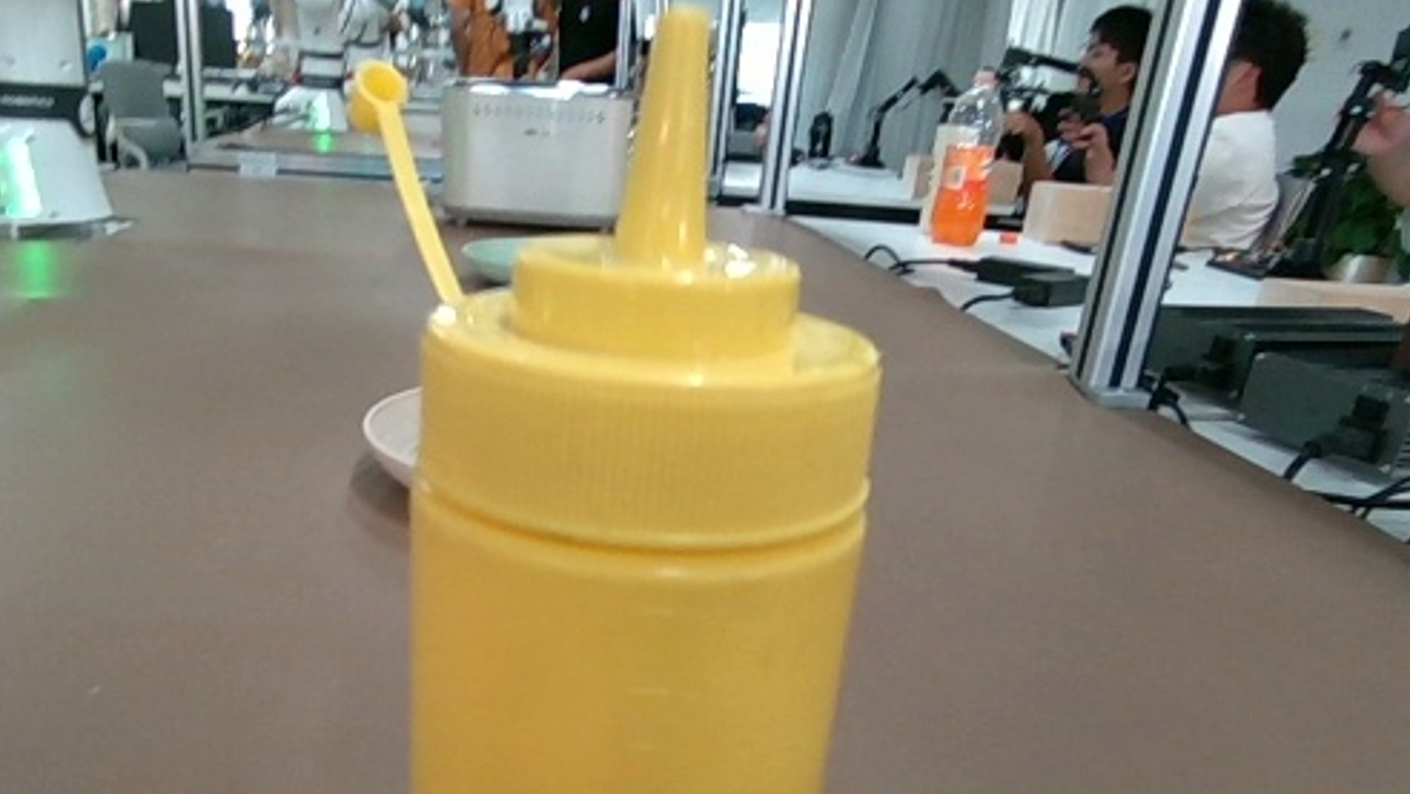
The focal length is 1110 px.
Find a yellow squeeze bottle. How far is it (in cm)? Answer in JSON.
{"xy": [643, 485], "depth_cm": 12.9}
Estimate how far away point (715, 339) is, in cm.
13.1
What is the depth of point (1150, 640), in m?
0.447
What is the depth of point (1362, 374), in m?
0.726
